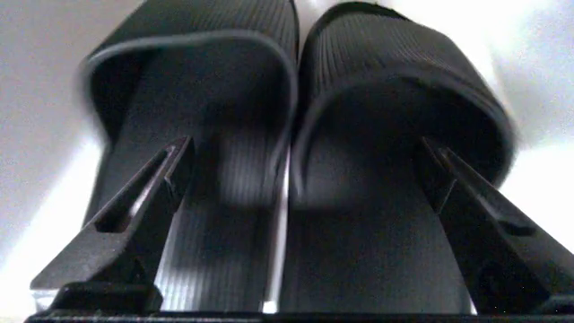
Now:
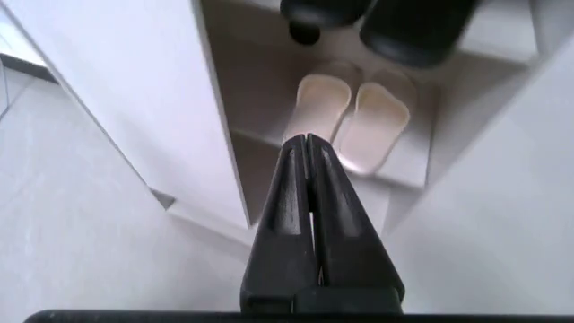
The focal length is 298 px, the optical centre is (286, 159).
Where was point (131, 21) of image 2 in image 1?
out of view
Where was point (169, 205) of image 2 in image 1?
out of view
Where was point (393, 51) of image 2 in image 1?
out of view
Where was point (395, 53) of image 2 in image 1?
out of view
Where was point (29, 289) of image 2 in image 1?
out of view
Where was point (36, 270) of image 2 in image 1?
out of view
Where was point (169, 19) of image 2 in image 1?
out of view
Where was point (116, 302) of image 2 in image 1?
out of view
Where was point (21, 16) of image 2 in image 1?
out of view
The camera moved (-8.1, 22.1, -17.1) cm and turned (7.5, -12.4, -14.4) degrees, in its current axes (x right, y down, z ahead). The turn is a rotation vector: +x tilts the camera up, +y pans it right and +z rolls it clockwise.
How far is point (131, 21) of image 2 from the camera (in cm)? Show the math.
Same point in image 1: out of view, so can't triangulate
Estimated depth ≈ 29.3 cm
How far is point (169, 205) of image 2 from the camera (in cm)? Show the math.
Same point in image 1: out of view, so can't triangulate
Estimated depth ≈ 83.2 cm
